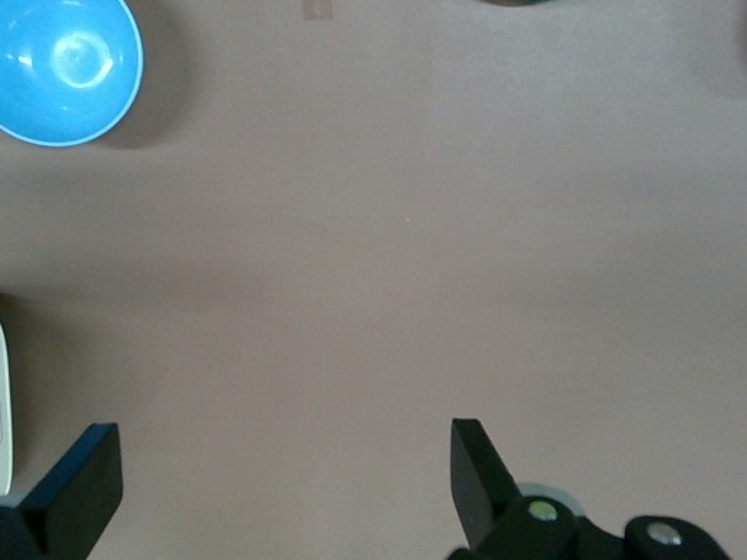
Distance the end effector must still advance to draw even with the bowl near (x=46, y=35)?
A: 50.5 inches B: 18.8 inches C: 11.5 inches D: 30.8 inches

C

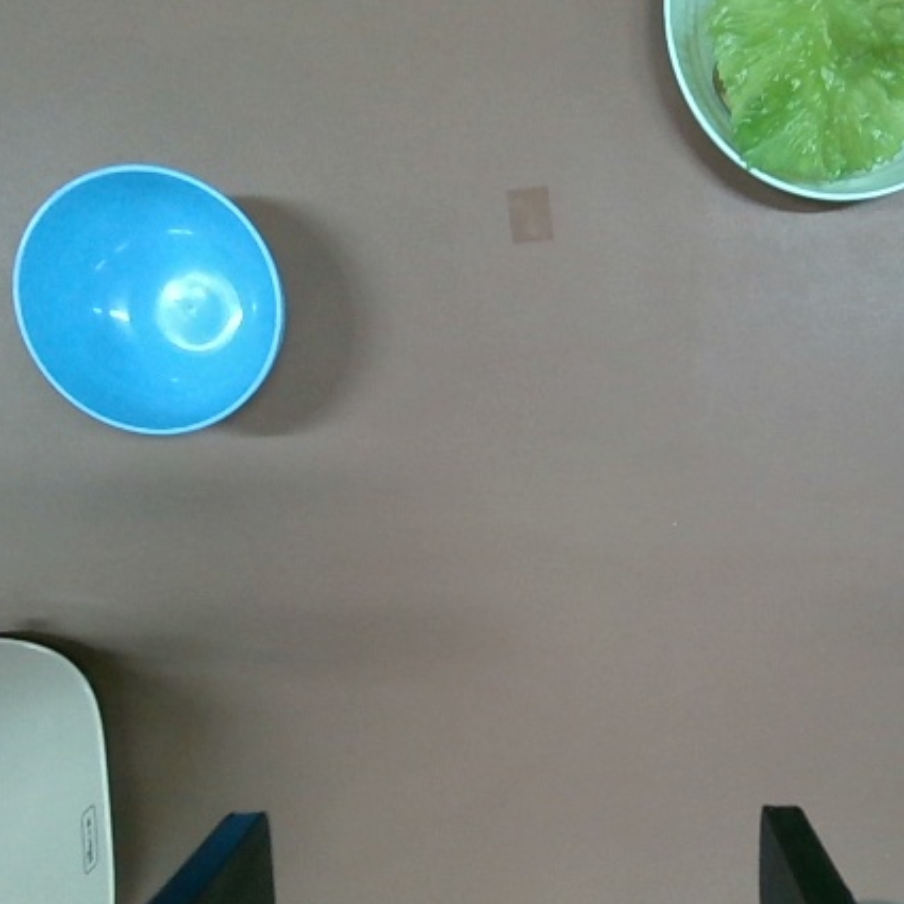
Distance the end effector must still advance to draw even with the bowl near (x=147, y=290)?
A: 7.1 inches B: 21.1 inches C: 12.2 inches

C

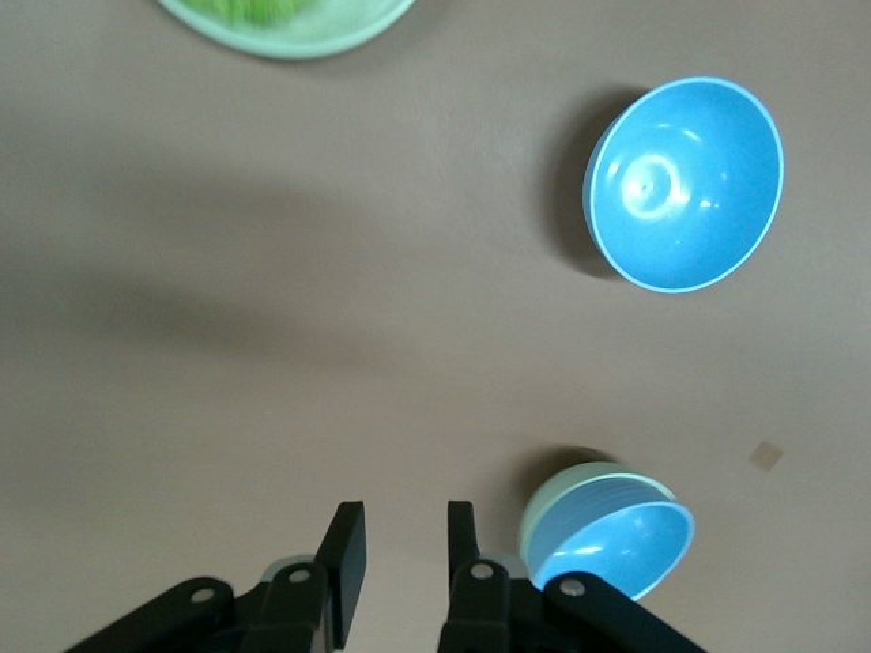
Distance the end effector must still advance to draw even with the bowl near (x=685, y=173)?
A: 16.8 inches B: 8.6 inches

B

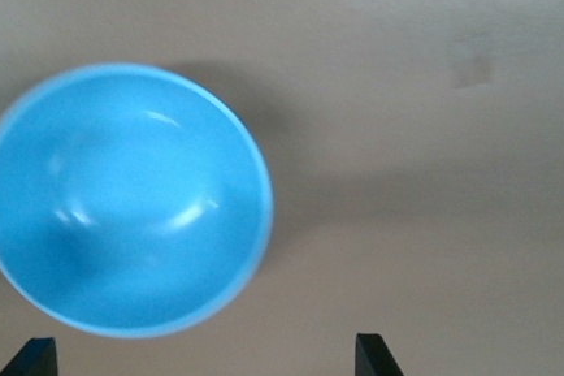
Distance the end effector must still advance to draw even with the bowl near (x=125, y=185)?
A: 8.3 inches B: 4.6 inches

B

